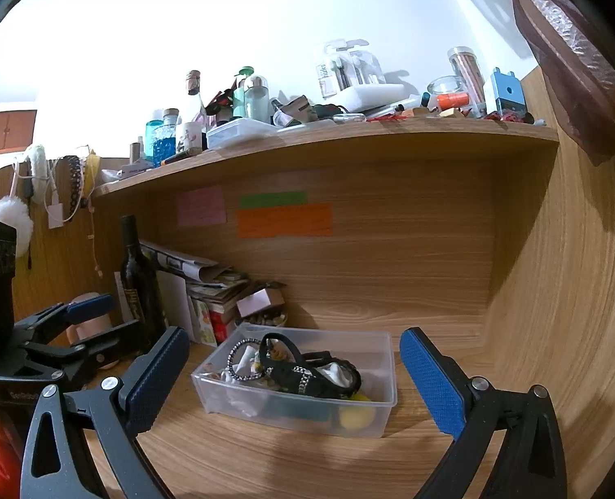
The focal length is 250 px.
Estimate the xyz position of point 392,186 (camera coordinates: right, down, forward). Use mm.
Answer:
(148, -110, 411)

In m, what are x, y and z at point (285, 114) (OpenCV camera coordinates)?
(-0.022, -0.147, 0.247)

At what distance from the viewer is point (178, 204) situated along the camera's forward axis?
548 millimetres

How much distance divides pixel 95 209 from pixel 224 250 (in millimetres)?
308

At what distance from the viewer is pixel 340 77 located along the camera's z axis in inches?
13.97

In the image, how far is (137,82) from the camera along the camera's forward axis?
1.799ft

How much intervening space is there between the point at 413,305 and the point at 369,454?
0.962ft

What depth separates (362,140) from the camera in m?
0.235

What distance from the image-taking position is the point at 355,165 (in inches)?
16.59

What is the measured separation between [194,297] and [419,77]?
60.5 cm

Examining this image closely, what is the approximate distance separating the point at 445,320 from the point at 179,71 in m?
0.880

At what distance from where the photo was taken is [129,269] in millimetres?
354

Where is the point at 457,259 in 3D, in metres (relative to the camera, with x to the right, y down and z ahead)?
(0.273, 0.014, 0.400)

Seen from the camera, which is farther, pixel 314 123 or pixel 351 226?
pixel 351 226

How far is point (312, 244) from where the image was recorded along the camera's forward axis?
0.476 metres

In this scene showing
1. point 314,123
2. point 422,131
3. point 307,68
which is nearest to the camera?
point 422,131

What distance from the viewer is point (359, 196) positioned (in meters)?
0.432

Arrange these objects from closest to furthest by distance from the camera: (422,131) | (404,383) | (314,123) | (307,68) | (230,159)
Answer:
1. (422,131)
2. (314,123)
3. (230,159)
4. (404,383)
5. (307,68)

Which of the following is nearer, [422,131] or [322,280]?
[422,131]

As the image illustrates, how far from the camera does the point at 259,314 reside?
468 millimetres

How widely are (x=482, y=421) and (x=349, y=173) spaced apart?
424 millimetres

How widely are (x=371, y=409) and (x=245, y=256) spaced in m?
0.395

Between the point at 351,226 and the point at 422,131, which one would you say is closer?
the point at 422,131
